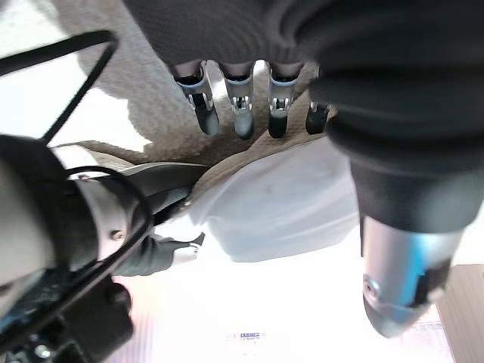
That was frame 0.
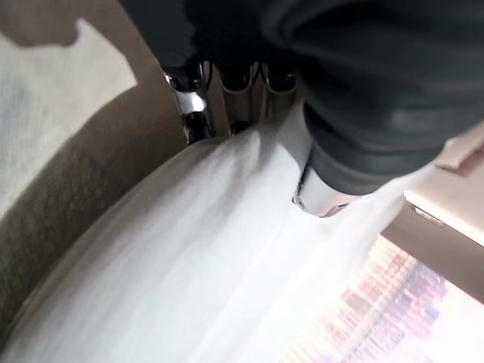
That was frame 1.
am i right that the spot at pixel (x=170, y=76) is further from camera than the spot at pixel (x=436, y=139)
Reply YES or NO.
YES.

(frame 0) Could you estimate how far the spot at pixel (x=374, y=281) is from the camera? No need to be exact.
8 cm.

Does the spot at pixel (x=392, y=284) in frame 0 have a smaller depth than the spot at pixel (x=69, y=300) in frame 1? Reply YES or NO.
YES.

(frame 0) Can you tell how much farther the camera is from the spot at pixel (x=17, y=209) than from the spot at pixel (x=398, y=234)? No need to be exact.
2 cm.

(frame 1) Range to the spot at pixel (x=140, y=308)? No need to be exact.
9 cm.

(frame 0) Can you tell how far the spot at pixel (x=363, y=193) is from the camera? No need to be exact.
7 cm.

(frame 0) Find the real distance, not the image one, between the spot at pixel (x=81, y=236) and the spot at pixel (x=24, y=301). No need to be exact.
3 cm.

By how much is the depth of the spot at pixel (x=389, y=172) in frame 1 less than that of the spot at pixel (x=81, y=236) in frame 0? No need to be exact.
4 cm.

